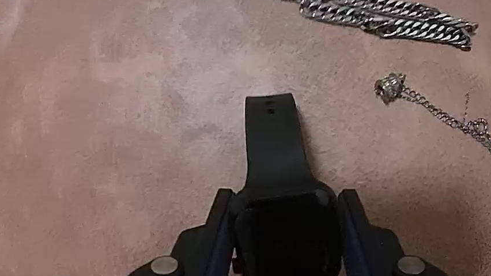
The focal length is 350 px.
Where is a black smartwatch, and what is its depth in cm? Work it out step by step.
Pixel: (287, 225)
Opposite edges: (232, 198), (331, 189)
Size in the image = sqrt((331 - 232)^2 + (198 - 189)^2) = 99 px
True size: about 3.0 cm
Depth = focal length * true size / size in the image = 350 * 3.0 / 99 = 10.6 cm
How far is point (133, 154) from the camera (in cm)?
15.4
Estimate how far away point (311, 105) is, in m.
0.157
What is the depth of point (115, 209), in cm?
15.0
